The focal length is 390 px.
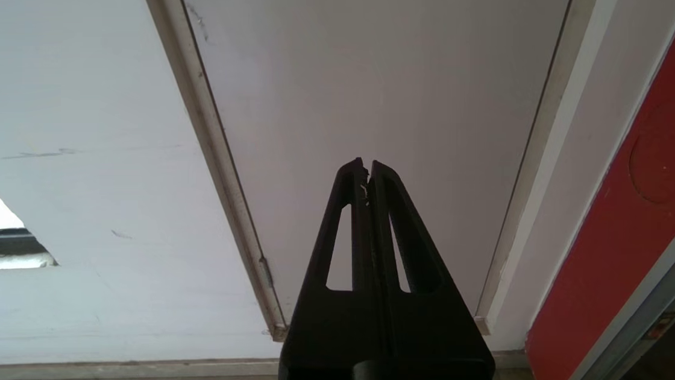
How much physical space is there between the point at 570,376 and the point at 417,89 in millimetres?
664

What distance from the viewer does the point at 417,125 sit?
2.060 ft

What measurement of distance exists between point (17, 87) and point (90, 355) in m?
0.887

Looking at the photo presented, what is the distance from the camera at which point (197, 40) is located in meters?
0.536

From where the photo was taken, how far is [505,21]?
20.50 inches

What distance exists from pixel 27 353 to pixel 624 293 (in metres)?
1.476

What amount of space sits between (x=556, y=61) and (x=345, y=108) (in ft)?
1.018

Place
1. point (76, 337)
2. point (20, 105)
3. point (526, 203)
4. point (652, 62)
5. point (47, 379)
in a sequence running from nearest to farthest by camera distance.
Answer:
point (652, 62)
point (20, 105)
point (526, 203)
point (76, 337)
point (47, 379)

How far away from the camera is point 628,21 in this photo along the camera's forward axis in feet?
1.602

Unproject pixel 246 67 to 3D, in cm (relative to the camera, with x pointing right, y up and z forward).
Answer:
(-13.1, 17.7, 56.3)

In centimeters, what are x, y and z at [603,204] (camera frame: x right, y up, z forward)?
(44.0, -2.3, 65.0)

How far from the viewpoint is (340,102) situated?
603 millimetres

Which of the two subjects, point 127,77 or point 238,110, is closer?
point 127,77

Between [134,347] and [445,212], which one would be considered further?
[134,347]

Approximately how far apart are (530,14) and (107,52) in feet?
1.850

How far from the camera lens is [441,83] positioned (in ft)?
1.906

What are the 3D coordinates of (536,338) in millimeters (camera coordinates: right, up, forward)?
(477, -356, 941)

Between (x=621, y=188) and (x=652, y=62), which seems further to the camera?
(x=621, y=188)

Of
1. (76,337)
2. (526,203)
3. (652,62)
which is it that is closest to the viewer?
(652,62)

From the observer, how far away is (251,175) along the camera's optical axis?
70.1cm

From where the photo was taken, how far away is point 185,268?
83.7 cm

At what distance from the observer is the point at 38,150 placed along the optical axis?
0.629 meters

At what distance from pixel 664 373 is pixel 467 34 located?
0.745 metres
